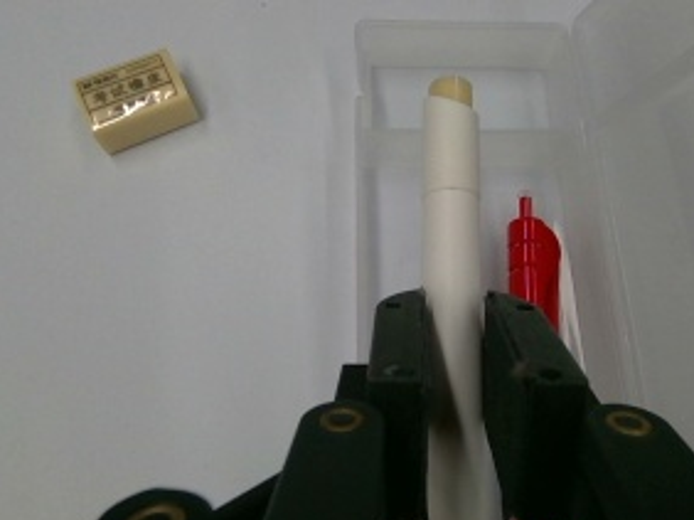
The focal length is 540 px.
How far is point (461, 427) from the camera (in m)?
0.09
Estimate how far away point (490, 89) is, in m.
0.19
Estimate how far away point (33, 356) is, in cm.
15.4
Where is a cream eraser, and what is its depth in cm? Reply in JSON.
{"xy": [134, 97], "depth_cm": 16.7}
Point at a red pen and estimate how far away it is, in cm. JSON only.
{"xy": [532, 245], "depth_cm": 16.0}
